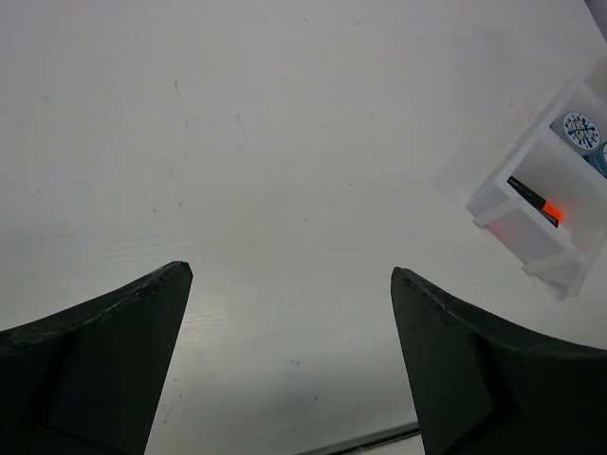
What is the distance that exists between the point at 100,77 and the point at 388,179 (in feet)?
1.220

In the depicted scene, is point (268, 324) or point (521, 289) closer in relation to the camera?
point (268, 324)

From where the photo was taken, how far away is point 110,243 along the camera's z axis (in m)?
0.378

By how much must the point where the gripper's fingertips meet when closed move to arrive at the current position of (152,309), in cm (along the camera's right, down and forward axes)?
(-4.1, 0.8, -3.4)

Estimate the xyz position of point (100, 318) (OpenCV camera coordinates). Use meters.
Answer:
(-0.048, 0.021, 0.087)

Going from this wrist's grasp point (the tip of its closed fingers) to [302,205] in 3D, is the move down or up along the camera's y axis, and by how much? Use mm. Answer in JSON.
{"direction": "up", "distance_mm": 47}

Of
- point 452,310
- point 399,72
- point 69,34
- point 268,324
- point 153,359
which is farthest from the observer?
point 399,72

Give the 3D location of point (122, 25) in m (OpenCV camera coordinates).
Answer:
(-0.228, -0.260, 0.465)

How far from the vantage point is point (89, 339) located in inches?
3.25

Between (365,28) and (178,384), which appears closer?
(178,384)

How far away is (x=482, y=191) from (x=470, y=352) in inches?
17.29

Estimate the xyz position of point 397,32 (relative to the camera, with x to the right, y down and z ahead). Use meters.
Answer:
(0.148, -0.311, 0.579)

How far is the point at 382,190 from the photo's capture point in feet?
1.567

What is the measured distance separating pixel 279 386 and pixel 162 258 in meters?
0.177

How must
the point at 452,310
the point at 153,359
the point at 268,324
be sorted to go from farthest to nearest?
1. the point at 268,324
2. the point at 153,359
3. the point at 452,310

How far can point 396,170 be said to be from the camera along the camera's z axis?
493mm

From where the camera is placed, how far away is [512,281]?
480 millimetres

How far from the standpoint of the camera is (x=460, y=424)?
83mm

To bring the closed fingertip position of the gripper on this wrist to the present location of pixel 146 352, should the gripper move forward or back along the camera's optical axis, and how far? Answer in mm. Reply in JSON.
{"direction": "back", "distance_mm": 38}

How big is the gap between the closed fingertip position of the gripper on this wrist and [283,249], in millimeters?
271

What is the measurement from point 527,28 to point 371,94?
1.237ft

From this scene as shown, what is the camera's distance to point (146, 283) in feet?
0.380

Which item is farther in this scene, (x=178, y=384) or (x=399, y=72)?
(x=399, y=72)

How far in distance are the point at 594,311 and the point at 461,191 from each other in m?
0.240

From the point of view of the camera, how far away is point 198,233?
403mm

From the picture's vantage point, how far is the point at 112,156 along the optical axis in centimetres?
40.7

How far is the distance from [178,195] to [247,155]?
3.69 inches
